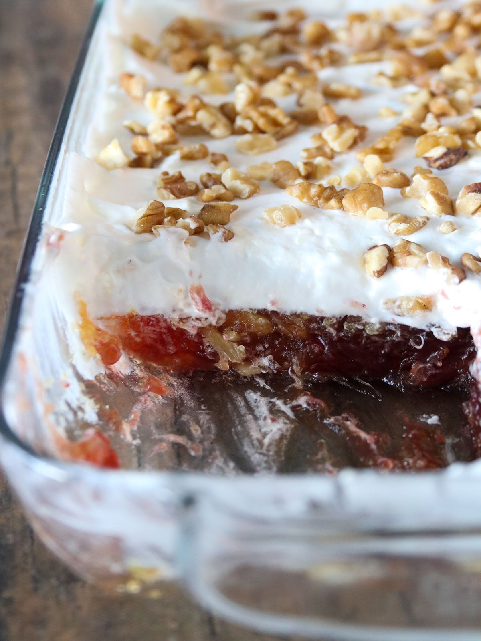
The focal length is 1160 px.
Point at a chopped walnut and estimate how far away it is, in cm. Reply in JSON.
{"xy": [424, 186], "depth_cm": 29.1}
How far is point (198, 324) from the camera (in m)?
0.288
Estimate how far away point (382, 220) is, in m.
0.285
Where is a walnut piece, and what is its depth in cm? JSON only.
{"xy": [409, 305], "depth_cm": 27.7}
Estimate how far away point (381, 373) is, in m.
0.296
